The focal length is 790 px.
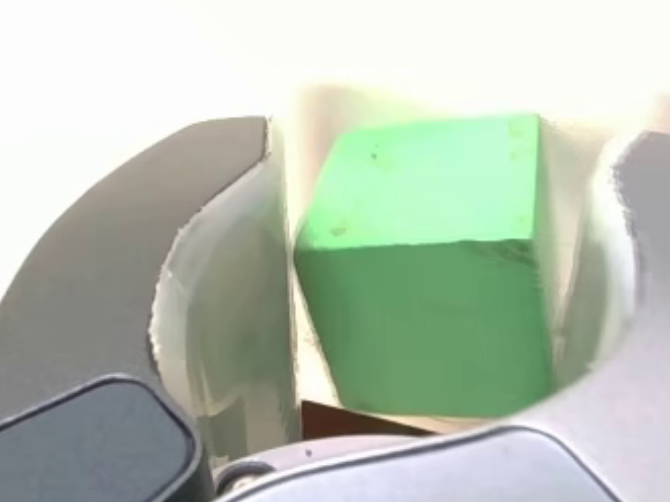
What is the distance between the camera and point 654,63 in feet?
0.461

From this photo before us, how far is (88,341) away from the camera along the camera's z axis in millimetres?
77

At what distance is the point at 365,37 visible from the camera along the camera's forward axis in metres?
0.149

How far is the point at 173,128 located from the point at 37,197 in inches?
1.85

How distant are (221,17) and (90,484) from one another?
110mm

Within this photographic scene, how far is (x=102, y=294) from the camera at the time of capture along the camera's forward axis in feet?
0.269

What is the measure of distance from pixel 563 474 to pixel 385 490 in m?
0.013

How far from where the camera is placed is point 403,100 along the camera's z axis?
156 millimetres

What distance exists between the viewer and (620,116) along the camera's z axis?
0.485 feet

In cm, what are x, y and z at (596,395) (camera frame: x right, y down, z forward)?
(2.1, 1.2, 6.6)

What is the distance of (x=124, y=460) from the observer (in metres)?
0.067

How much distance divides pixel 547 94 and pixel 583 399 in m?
0.094

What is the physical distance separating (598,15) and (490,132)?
2.8 cm

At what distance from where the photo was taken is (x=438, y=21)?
0.473 feet

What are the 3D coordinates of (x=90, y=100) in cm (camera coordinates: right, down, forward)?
(-5.5, -3.4, 17.3)

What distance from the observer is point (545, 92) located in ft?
0.487

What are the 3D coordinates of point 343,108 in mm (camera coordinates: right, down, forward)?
(1, -29, 160)
